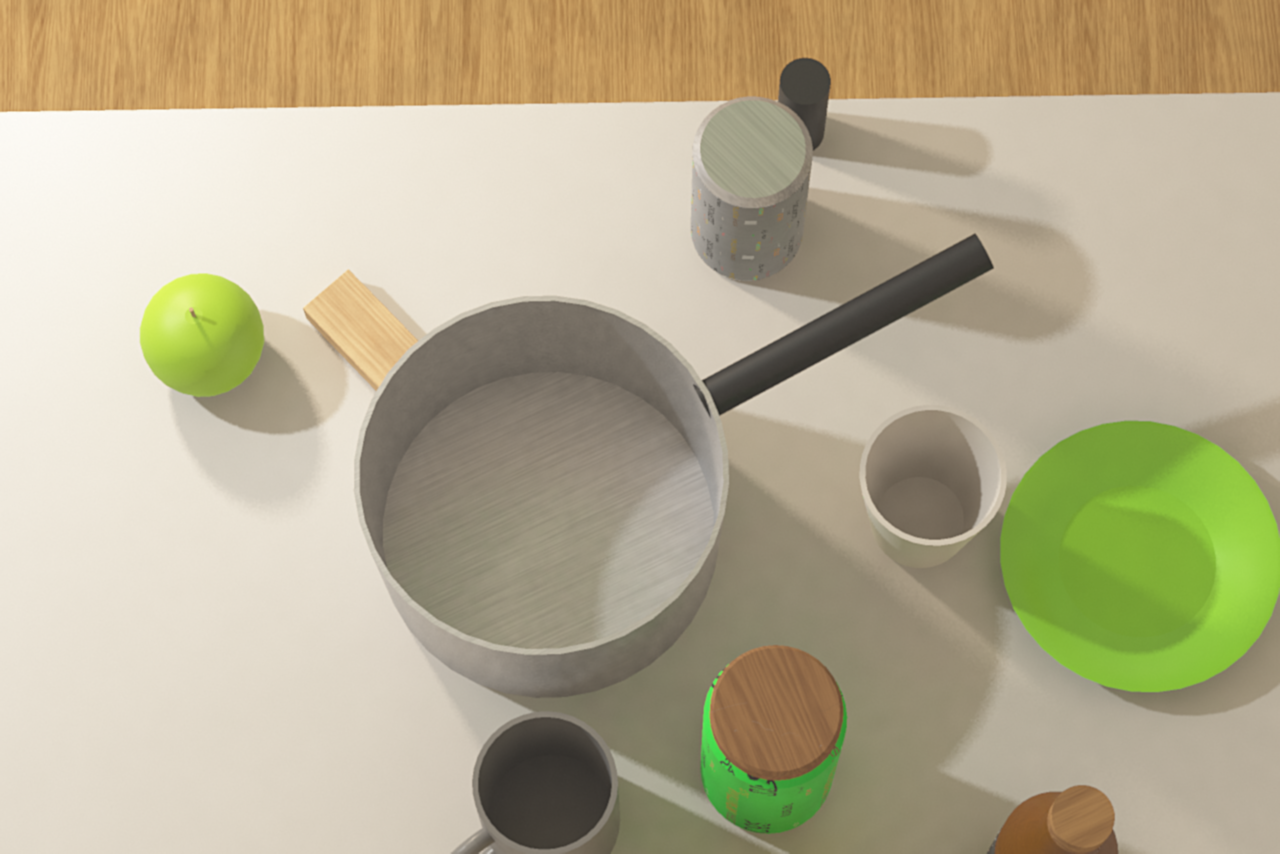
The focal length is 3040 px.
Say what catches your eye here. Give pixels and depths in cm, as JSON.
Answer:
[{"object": "jar", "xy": [771, 738], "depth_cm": 153.1}, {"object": "block", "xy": [359, 327], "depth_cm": 174.3}]

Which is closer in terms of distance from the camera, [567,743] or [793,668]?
[793,668]

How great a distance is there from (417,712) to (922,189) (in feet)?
1.401

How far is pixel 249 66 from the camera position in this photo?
251.9 cm

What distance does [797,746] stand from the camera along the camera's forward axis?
5.017ft

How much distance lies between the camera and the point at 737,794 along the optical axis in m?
1.584

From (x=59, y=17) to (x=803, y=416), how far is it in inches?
40.71

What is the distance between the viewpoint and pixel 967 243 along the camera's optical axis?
1623mm

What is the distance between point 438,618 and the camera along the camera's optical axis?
1705 mm

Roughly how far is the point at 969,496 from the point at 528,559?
0.822 ft

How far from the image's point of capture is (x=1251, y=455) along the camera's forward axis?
68.33 inches

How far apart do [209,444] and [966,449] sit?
0.432m

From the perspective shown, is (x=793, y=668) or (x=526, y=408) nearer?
(x=793, y=668)

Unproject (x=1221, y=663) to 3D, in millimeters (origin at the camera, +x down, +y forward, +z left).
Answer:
(131, 1681, -322)

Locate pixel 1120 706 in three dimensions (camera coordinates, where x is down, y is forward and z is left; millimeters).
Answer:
(156, 1691, -268)

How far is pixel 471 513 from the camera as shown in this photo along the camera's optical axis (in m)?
1.724

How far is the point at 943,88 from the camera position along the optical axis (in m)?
2.509

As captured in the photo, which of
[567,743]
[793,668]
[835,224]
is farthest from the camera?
[835,224]
